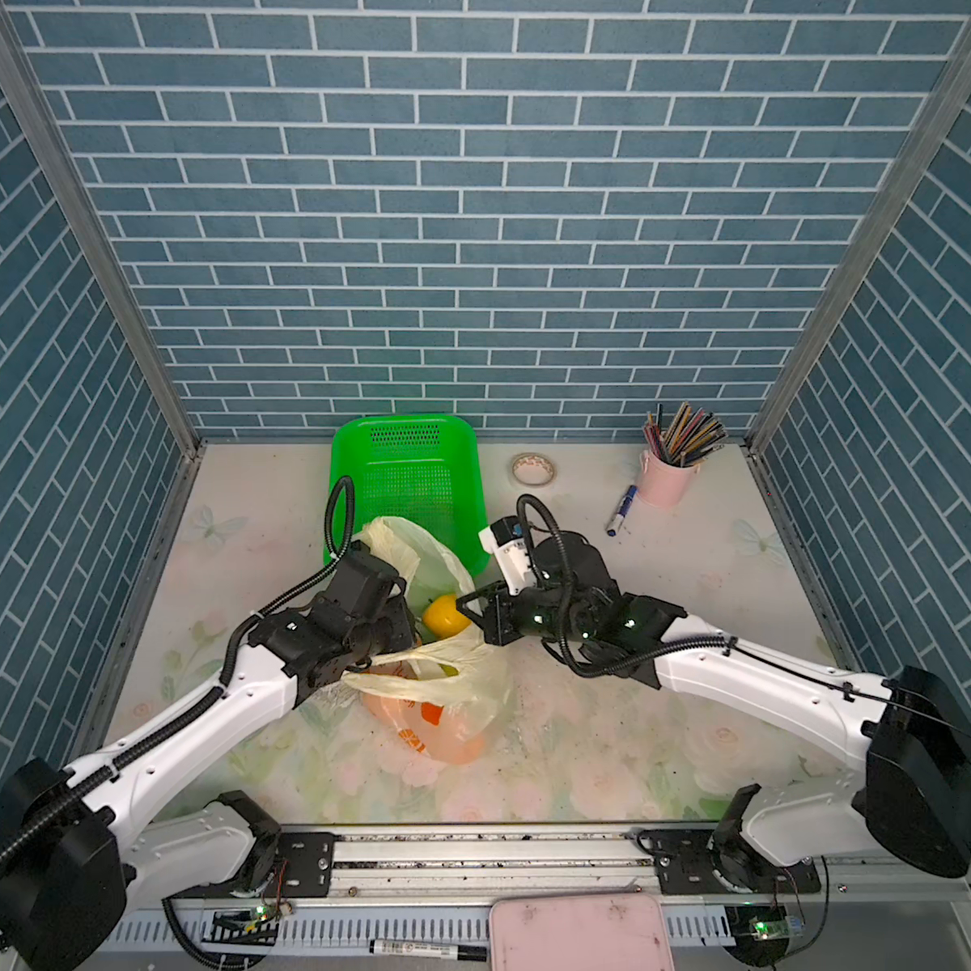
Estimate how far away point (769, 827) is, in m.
0.621
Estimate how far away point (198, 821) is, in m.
0.600
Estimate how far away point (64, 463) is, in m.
0.863
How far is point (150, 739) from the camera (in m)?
0.450
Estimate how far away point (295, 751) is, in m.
0.846
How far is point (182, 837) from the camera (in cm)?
55.3
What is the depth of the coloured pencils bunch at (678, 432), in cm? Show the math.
Edges: (654, 456), (702, 408)
True size ~ 12.0 cm
Apparent size = sqrt((702 - 654)**2 + (456 - 408)**2) = 68 px
Focal length ~ 600 px
Distance = focal length * true size / apparent size = 600 * 12.0 / 68 = 105.9 cm
